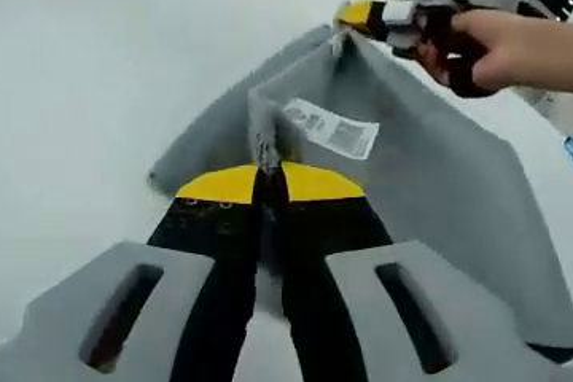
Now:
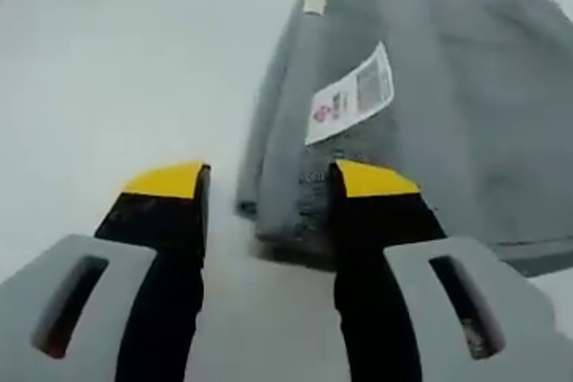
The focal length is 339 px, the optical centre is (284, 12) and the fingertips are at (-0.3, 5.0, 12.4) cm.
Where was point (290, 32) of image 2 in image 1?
[252, 80]
